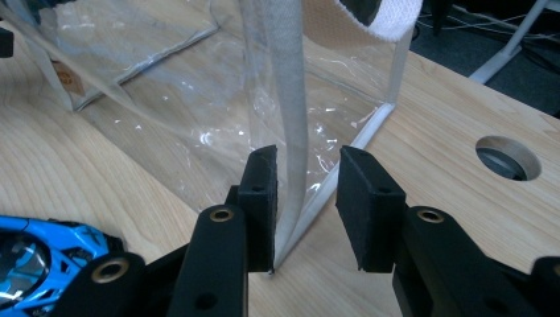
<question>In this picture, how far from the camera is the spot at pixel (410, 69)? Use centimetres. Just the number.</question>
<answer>32.3</answer>
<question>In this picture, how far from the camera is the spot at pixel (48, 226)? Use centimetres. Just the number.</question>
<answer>17.4</answer>
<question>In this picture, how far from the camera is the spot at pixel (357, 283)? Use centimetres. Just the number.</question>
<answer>17.8</answer>
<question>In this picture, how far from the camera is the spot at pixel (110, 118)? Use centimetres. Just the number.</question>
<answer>26.8</answer>
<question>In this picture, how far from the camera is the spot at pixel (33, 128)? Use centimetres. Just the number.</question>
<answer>25.8</answer>
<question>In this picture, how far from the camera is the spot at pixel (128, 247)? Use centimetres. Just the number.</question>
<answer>19.1</answer>
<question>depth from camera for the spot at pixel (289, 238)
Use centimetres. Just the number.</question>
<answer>18.0</answer>
